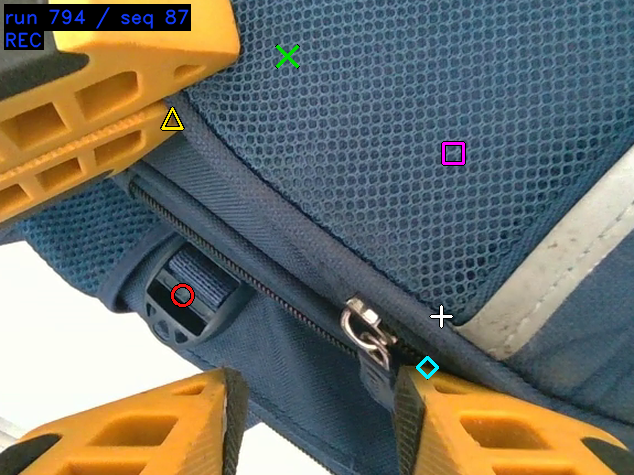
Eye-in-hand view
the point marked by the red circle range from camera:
4 inches
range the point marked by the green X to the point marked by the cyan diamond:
3 inches
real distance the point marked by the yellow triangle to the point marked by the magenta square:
2 inches
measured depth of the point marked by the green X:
3 inches
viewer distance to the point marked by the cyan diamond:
3 inches
